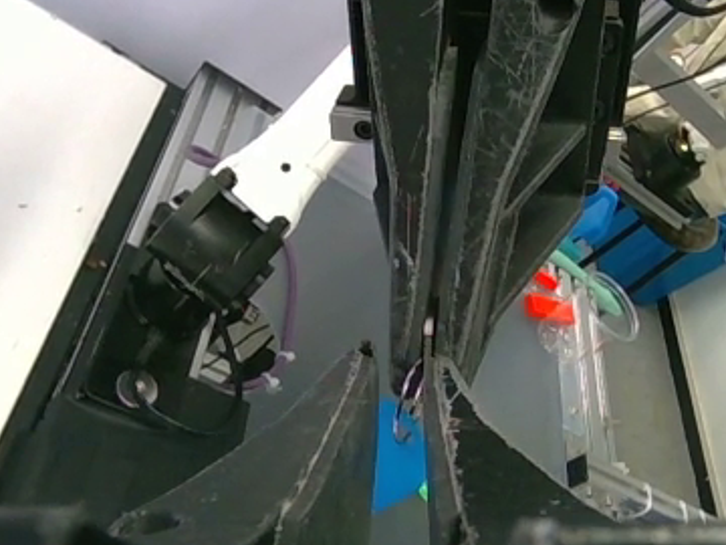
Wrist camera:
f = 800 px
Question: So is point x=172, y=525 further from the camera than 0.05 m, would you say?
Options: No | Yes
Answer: Yes

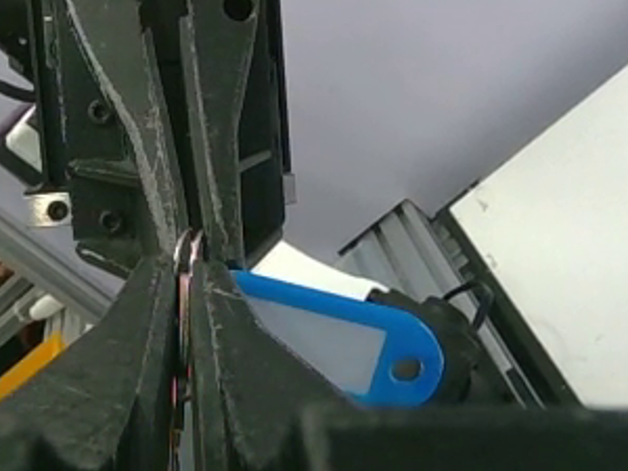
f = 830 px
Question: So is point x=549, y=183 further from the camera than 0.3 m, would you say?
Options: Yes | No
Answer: Yes

